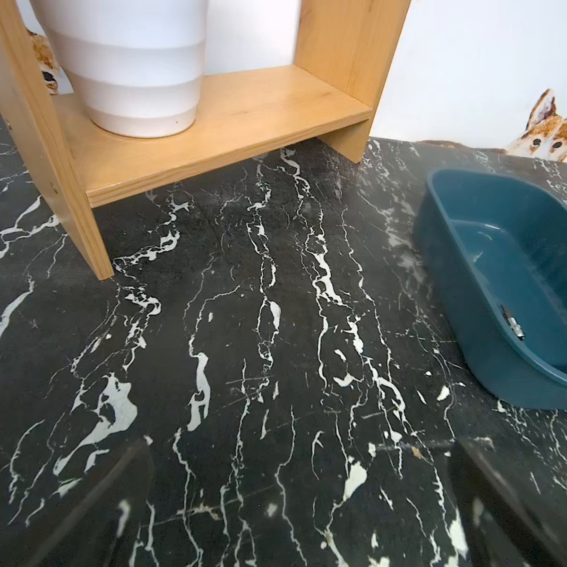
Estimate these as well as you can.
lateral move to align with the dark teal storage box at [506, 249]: 24.7 cm right
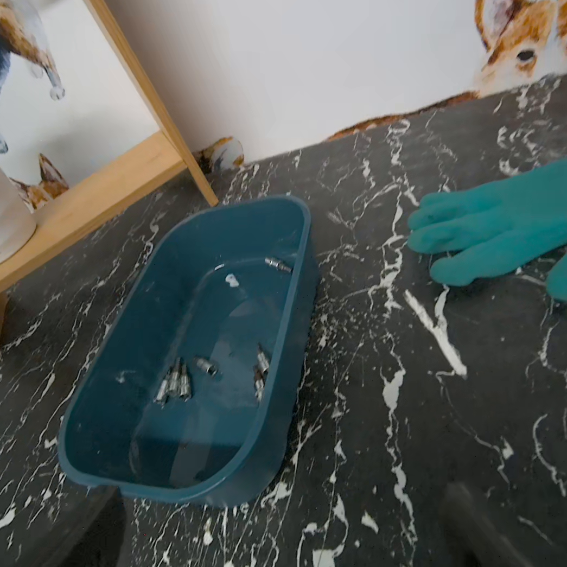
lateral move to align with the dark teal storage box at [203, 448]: 6.4 cm left
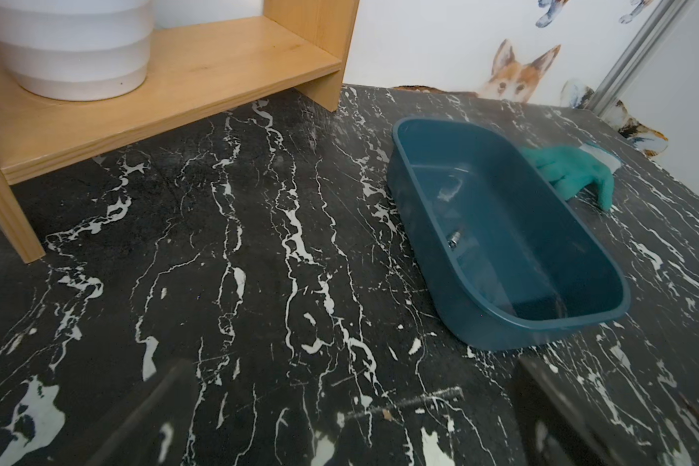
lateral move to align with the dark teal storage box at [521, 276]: 16.8 cm right
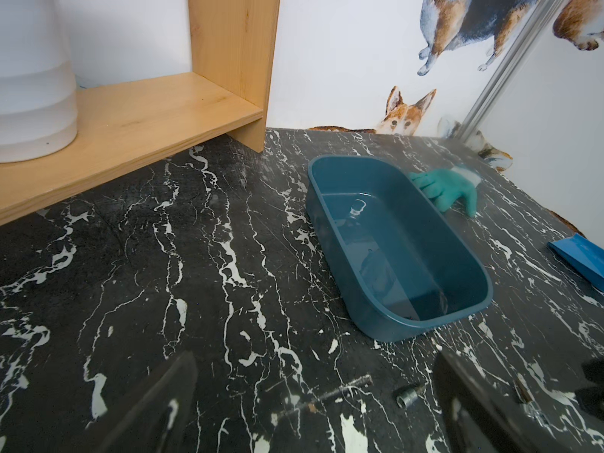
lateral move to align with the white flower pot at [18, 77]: 20.7 cm left
